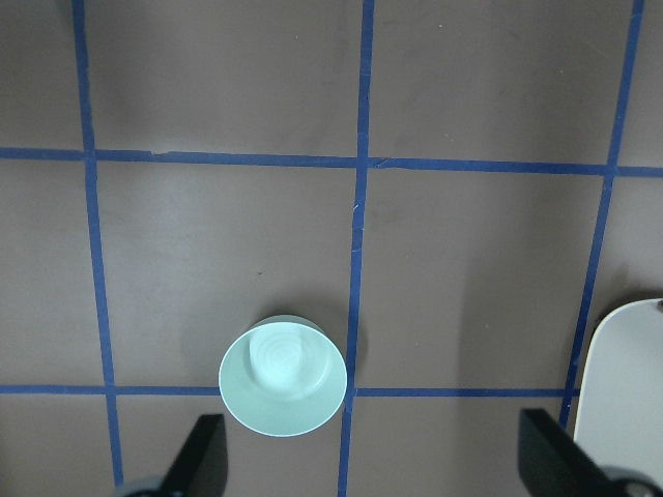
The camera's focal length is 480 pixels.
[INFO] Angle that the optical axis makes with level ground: 75°
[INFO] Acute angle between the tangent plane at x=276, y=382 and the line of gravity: 87°
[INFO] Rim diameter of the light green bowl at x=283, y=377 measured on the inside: 11.3 centimetres
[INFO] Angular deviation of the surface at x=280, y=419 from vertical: 18°
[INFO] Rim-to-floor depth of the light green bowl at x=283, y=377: 4.2 centimetres
